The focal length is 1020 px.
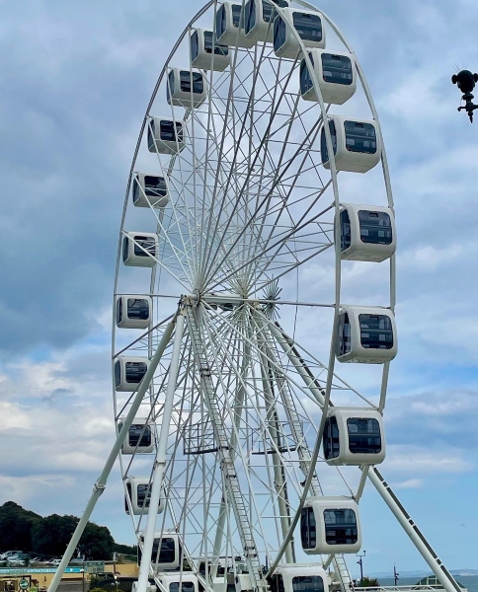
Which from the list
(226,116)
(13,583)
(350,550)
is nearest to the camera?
(350,550)

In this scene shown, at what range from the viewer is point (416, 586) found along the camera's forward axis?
33.3 meters

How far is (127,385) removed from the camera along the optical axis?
34.1 m

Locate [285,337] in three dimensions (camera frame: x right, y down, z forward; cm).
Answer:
(128, 115, 2778)

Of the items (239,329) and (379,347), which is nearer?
(379,347)

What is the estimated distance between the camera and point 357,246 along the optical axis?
2319 centimetres

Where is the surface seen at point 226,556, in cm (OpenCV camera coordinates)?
(-29, 624, 2430)

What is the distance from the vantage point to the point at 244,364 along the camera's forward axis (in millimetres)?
28469

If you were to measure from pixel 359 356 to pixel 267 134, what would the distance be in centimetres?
610

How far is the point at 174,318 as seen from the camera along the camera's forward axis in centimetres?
2845

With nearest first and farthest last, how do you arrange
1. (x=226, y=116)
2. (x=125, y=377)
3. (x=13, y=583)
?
(x=226, y=116) < (x=125, y=377) < (x=13, y=583)

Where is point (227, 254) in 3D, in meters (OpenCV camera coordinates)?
(-0.31, -1.14, 27.69)

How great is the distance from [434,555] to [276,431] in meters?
5.94

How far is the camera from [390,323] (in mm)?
24125

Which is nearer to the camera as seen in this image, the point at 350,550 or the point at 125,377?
the point at 350,550

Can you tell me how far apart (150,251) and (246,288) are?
7412mm

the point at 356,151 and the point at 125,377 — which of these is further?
the point at 125,377

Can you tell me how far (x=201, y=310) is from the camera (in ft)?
92.4

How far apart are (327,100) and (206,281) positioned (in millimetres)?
6371

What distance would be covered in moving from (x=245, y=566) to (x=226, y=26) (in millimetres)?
14599

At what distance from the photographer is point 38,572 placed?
3118 inches

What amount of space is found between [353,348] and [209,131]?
836 centimetres

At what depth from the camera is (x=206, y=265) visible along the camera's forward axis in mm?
28312
